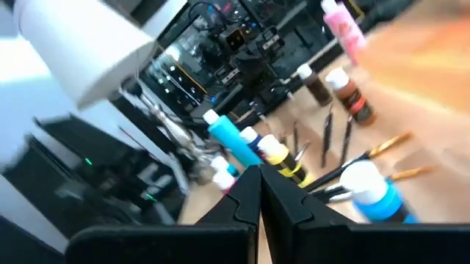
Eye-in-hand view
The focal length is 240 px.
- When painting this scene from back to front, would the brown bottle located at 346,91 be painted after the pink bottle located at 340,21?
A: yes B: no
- A
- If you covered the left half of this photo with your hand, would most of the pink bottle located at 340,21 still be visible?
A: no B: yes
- B
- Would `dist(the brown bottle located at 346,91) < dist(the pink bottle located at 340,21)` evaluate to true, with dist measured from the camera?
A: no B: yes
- B
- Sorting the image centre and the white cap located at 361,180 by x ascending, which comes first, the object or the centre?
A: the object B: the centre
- B
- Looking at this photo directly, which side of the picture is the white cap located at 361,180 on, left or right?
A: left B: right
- B
